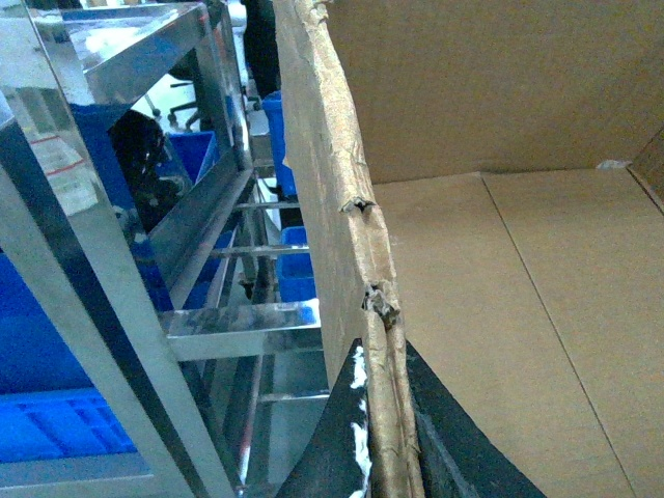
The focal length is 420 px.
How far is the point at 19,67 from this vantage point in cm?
23.4

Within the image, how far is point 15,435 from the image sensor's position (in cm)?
53.6

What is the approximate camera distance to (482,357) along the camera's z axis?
274 mm

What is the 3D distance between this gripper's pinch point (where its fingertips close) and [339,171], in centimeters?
4.5

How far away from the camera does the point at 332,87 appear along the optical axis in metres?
0.120

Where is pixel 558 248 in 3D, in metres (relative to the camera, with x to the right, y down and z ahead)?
(0.170, -0.007, 0.329)

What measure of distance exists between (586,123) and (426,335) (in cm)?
21.6

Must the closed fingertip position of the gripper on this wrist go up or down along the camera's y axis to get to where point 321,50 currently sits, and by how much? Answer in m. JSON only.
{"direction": "up", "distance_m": 0.087}

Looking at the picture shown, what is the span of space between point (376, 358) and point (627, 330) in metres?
0.285

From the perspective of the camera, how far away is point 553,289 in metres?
0.307

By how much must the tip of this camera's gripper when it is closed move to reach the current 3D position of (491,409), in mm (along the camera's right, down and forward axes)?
(83, 71, 156)

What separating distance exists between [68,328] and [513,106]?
1.326ft

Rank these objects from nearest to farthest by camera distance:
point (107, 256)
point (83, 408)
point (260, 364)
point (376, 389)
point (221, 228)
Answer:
point (376, 389) < point (107, 256) < point (83, 408) < point (221, 228) < point (260, 364)

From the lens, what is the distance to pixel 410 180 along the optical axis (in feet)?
1.190

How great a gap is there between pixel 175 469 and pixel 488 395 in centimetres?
43.6

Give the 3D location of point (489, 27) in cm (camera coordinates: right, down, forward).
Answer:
(8.8, -13.8, 25.1)

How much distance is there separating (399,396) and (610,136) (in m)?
0.364

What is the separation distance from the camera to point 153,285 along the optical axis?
14.25 inches

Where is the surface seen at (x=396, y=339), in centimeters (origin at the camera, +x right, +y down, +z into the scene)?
(1.1, 1.6, 8.3)

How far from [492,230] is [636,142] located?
0.505 feet

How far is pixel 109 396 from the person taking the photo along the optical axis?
421 millimetres

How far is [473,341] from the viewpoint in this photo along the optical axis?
0.281 metres

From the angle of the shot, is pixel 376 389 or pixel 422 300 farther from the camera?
pixel 422 300

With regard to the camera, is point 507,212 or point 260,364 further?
point 260,364

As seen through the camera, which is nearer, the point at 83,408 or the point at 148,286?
the point at 148,286

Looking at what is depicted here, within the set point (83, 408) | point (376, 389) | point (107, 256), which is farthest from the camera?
point (83, 408)

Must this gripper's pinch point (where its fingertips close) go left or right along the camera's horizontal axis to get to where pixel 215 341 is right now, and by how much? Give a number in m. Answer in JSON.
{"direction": "left", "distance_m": 0.122}
